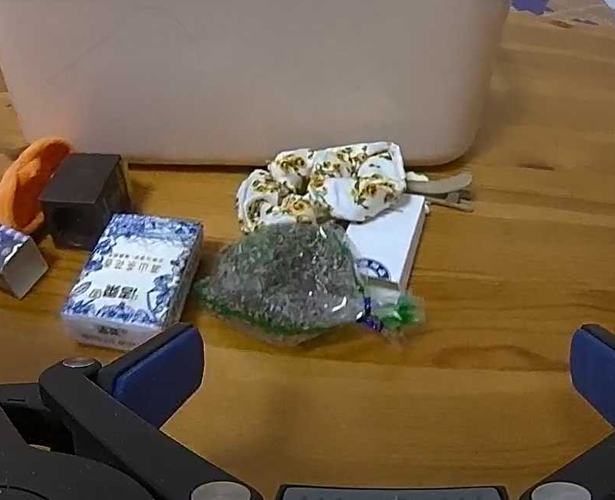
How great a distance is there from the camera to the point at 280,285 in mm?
223

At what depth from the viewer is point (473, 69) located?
0.26 m

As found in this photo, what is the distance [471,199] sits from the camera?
298mm

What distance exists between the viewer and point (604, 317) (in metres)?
0.24

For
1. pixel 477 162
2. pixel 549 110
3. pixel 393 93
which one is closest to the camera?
pixel 393 93

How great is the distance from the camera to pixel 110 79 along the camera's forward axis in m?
0.27

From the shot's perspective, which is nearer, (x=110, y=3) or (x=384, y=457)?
(x=384, y=457)

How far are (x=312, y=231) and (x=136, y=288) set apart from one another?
75 millimetres

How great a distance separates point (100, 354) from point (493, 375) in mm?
160

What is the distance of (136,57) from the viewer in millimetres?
256

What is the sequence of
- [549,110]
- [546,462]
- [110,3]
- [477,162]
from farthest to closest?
[549,110]
[477,162]
[110,3]
[546,462]

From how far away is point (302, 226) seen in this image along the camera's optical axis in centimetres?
23.7

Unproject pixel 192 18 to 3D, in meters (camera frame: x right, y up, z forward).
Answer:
(-0.054, 0.101, 0.239)

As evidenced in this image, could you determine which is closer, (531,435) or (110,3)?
(531,435)

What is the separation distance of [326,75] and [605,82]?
27.6 cm

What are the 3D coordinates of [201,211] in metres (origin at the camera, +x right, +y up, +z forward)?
(-0.055, 0.019, 0.293)

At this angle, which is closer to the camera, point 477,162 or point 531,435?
point 531,435

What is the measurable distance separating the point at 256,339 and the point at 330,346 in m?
0.03

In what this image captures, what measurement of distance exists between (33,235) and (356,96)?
0.592ft

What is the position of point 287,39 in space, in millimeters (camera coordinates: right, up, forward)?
(-11, 93, 247)

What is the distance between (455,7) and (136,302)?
0.604 feet

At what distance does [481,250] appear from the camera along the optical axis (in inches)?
10.63

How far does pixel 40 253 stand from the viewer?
25.5cm
